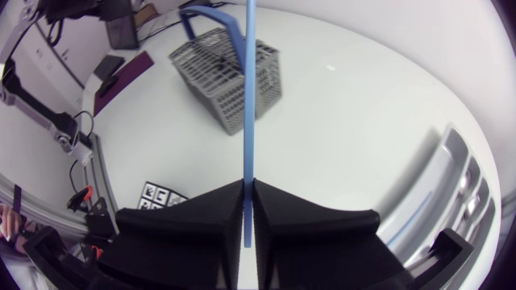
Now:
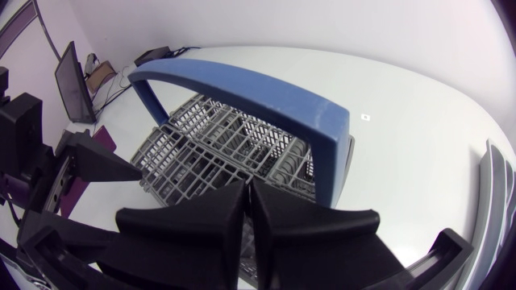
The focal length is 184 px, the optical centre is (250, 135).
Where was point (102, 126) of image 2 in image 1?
[144, 51]
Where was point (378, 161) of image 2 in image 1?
[323, 94]
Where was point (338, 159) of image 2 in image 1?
[228, 31]
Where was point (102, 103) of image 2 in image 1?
[145, 35]
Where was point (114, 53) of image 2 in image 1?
out of view
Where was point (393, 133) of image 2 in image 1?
[347, 83]
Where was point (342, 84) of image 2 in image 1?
[325, 46]
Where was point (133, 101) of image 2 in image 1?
[173, 36]
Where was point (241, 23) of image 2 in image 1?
out of view
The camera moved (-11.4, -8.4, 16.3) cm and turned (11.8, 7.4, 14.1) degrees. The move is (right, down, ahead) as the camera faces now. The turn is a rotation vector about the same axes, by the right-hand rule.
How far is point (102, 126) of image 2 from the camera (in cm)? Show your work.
In image 1: (144, 51)
Lens distortion: too large to triangulate
Estimated depth: about 54.4 cm
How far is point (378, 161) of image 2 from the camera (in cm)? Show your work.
In image 1: (323, 94)
Lens distortion: too large to triangulate
Estimated depth: about 24.2 cm
